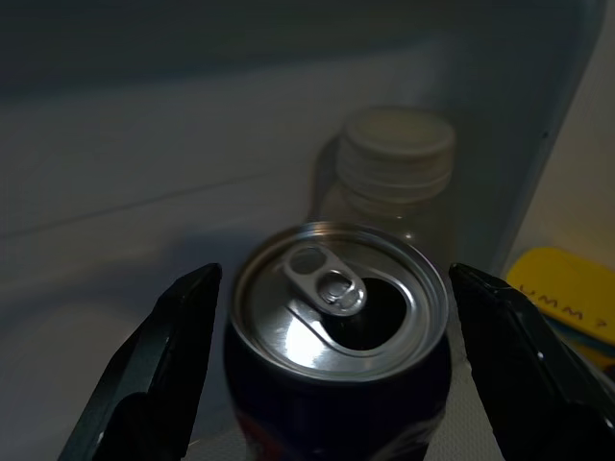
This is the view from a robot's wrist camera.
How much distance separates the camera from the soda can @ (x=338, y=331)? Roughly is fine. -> ~78 mm.
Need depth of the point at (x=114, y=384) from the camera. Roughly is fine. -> ~65 mm.
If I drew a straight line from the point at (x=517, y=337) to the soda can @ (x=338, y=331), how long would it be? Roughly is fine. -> ~35 mm.
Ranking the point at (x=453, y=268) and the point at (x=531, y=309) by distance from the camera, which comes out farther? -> The point at (x=453, y=268).
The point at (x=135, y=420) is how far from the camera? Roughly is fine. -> ~63 mm.
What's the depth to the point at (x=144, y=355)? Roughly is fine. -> ~69 mm.
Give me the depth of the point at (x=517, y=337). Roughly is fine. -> ~74 mm.
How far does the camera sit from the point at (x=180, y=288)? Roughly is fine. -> ~87 mm.
